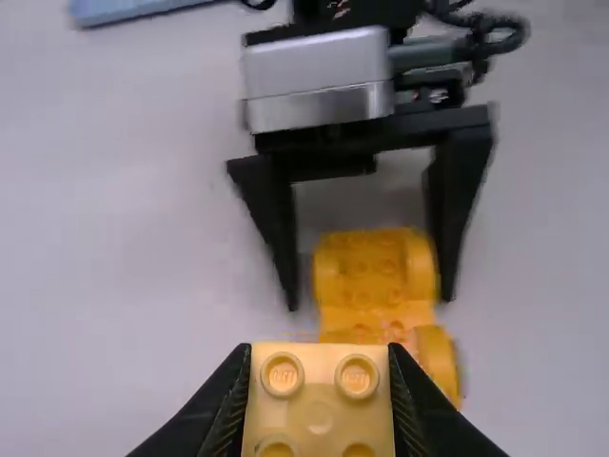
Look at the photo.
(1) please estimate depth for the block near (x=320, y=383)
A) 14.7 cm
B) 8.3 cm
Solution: B)
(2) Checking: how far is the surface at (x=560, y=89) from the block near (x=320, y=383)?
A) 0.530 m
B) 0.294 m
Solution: B)
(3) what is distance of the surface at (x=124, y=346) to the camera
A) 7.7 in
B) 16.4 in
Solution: A)
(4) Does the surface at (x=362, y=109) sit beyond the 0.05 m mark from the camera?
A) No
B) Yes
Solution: B)
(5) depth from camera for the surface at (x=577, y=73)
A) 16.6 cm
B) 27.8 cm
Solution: B)
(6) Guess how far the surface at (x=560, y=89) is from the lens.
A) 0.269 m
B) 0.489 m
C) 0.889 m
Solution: A)
